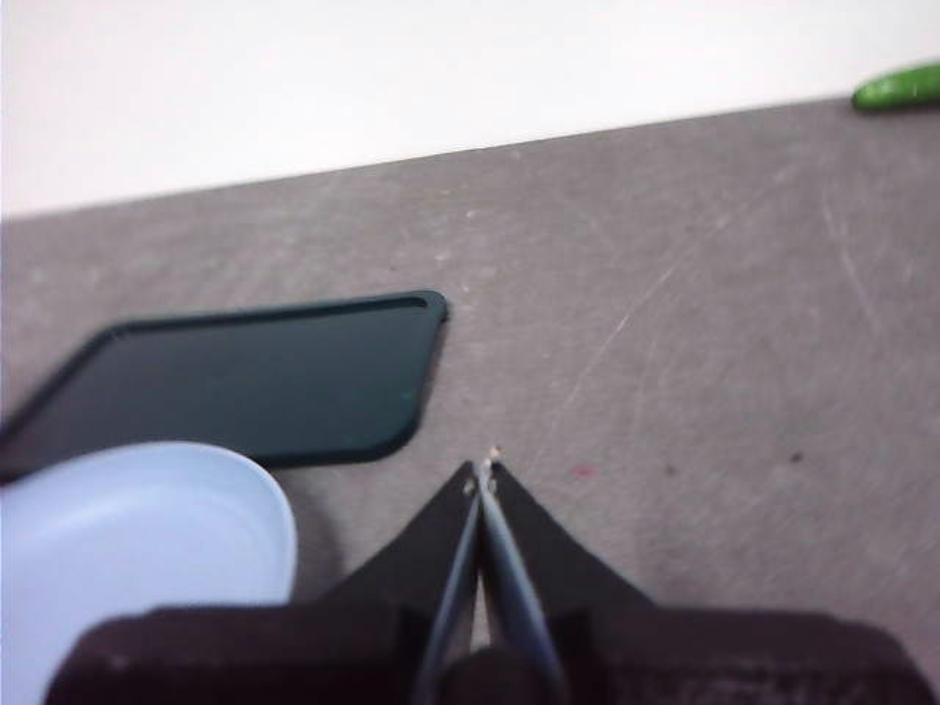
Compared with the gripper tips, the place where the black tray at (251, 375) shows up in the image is higher.
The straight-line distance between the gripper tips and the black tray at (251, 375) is 322 millimetres.
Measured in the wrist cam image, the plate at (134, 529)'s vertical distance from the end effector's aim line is 126 millimetres down.
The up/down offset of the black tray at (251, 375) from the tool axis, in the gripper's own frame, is 91 millimetres down.
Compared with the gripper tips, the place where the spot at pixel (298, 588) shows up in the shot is lower.
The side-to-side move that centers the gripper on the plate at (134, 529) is 169 millimetres left.
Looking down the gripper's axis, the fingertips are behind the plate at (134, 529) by 166 millimetres.
